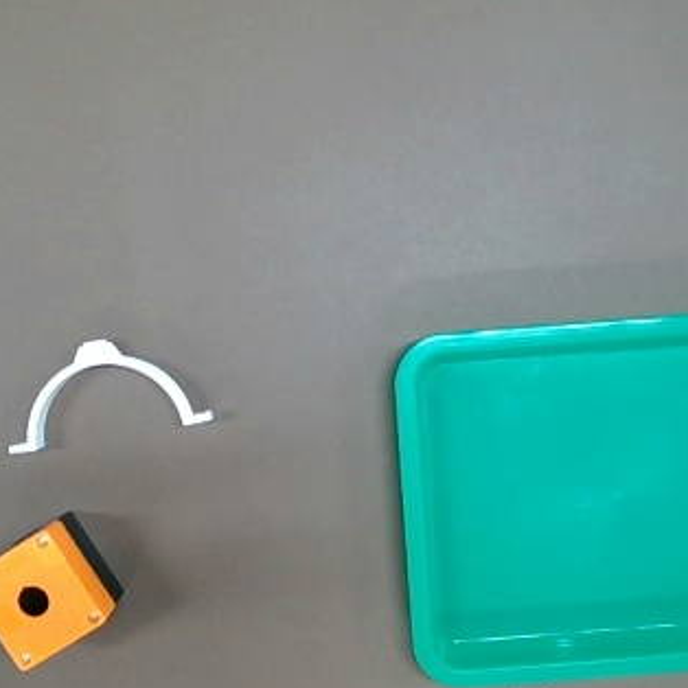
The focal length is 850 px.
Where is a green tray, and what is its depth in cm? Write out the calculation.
Location: (629, 491)
Endpoints: (620, 319), (647, 673)
Apparent size = √((647 - 620)² + (673 - 319)²) = 355 px
True size ≈ 26.3 cm
Depth = focal length × true size / apparent size = 850 × 26.3 / 355 = 63.0 cm
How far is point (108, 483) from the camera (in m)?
0.643
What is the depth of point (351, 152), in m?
0.618
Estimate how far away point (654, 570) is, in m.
0.647
